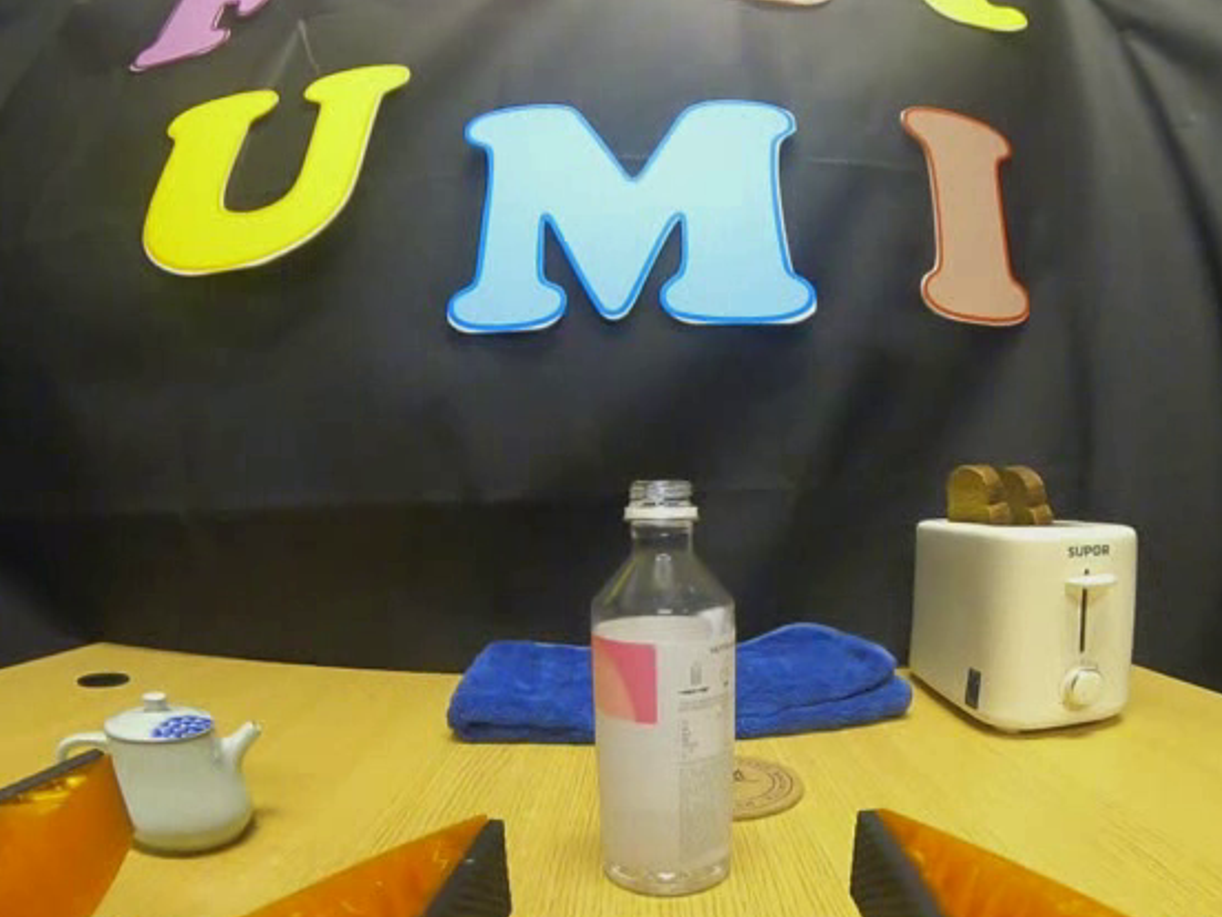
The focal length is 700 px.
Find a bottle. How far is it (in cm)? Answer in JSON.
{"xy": [665, 621], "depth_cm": 25.5}
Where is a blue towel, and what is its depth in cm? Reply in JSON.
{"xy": [822, 681], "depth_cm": 51.5}
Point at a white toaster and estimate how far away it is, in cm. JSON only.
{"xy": [1019, 625], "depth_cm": 43.7}
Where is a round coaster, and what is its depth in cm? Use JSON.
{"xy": [764, 787], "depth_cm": 38.1}
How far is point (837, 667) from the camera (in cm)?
53.0
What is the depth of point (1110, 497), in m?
0.70
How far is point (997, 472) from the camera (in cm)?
52.3
